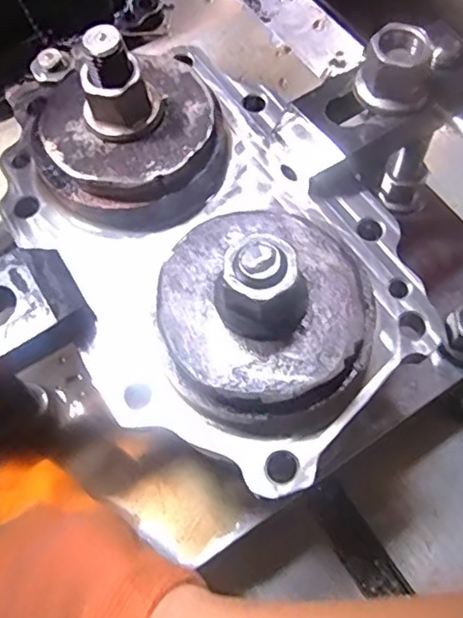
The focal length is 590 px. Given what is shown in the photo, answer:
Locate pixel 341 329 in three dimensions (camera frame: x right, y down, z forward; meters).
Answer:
(0.037, 0.007, 0.200)

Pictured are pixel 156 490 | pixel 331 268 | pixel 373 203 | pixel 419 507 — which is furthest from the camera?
pixel 419 507

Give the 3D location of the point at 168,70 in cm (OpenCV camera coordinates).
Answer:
(-2.7, -10.2, 25.2)

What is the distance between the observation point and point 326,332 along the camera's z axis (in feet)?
0.66

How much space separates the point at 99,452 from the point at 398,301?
0.16 meters

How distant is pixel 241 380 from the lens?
0.638 feet

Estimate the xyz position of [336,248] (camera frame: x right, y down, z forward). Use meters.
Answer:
(0.038, -0.022, 0.215)

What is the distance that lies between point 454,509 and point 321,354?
0.17m

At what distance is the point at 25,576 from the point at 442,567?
0.21m

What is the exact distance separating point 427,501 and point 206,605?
178mm

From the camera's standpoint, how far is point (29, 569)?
187 mm

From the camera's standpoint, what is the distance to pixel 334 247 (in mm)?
216

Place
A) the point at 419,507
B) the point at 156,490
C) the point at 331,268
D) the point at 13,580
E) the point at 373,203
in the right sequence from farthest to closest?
the point at 419,507 > the point at 156,490 > the point at 373,203 > the point at 331,268 > the point at 13,580

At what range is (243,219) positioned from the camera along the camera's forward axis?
0.22 metres

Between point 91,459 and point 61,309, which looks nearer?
point 61,309

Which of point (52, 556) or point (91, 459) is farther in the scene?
point (91, 459)

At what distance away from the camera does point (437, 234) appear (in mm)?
330

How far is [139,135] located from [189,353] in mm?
95

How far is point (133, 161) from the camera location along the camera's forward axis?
23.4 cm

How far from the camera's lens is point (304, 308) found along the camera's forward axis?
204mm

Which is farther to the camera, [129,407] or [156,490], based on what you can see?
[156,490]

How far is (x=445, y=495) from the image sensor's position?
0.32 m

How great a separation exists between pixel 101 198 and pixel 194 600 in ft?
0.48
